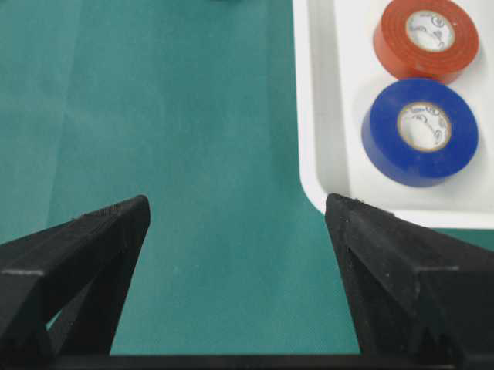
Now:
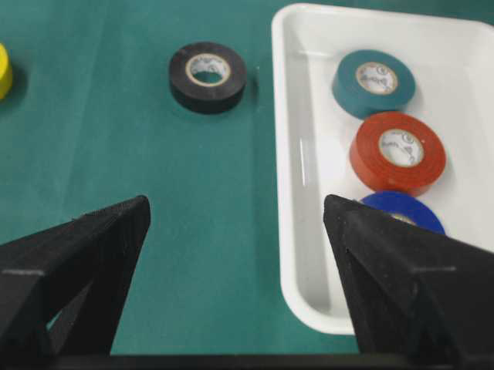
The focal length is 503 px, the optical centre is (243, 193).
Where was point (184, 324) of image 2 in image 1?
[199, 219]
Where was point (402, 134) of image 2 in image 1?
[432, 16]
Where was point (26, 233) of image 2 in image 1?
[30, 130]
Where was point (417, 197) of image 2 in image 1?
[448, 84]
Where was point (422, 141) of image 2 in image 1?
[454, 24]
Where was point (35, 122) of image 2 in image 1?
[31, 12]
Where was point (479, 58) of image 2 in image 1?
out of view
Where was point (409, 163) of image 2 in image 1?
[438, 48]
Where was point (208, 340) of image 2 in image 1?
[224, 235]
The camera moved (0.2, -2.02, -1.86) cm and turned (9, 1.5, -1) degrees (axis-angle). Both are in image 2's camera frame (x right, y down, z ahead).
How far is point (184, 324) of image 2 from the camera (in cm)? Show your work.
In image 1: (199, 219)
Lens distortion: small
Corrected for the turn = (199, 219) rotated by (-9, -1.5, 1) degrees = (183, 299)
Disparity in y = 299 - 324 = -25 px
Pixels from centre = 299 - 193 = 106 px
Depth = (focal length * move down - pixels from centre * move ahead) / disparity = (503 * (-2.02) - 106 * (-1.86)) / (-25) = (-1016.06 - (-197.16)) / (-25) = -818.9 / (-25) = 32.8 cm
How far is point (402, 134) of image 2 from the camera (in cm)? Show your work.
In image 1: (432, 16)
Lens distortion: small
Corrected for the turn = (432, 16) rotated by (-9, -1.5, 1) degrees = (412, 105)
Disparity in y = 105 - 134 = -29 px
Pixels from centre = 105 - 193 = -88 px
Depth = (focal length * move down - pixels from centre * move ahead) / disparity = (503 * (-2.02) - (-88) * (-1.86)) / (-29) = (-1016.06 - 163.68) / (-29) = -1179.74 / (-29) = 40.7 cm
